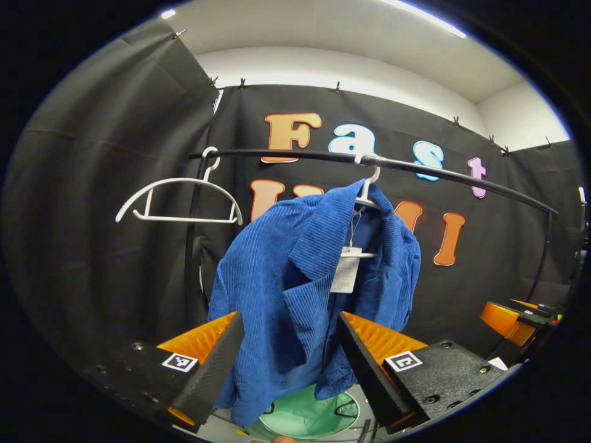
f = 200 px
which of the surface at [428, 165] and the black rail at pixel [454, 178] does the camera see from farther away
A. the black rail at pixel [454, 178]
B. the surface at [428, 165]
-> B.
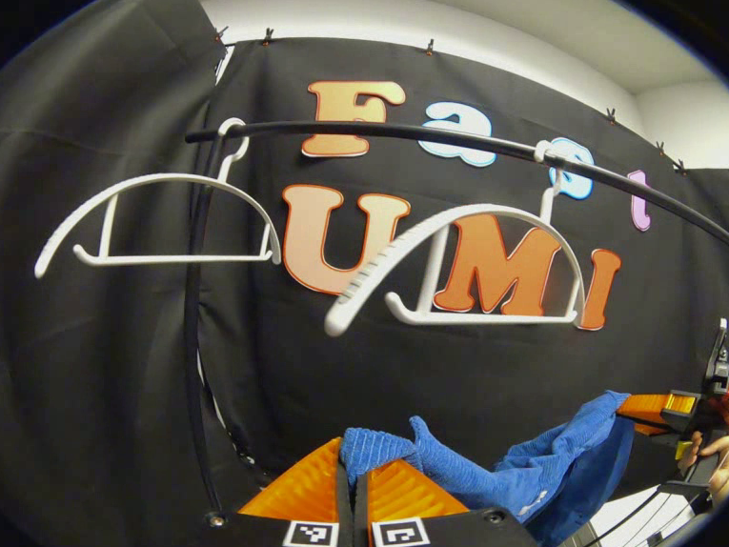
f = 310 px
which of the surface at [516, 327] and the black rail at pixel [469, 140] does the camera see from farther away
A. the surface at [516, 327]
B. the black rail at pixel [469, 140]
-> A.
